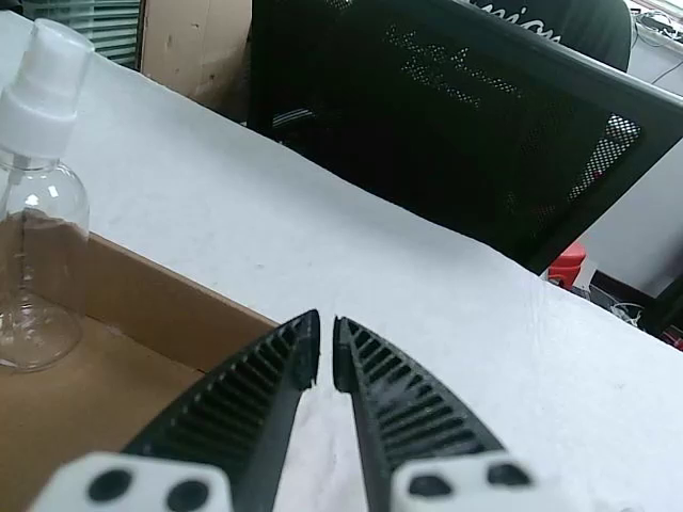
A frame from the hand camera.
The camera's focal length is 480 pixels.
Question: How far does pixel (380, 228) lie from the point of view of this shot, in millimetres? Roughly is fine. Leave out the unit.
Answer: 400

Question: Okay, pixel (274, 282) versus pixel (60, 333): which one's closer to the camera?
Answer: pixel (60, 333)

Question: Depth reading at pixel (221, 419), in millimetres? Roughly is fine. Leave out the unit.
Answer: 91

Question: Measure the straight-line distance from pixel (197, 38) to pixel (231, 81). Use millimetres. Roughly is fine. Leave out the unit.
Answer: 161

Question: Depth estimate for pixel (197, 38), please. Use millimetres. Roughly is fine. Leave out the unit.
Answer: 930

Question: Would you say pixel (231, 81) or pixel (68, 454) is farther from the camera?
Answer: pixel (231, 81)

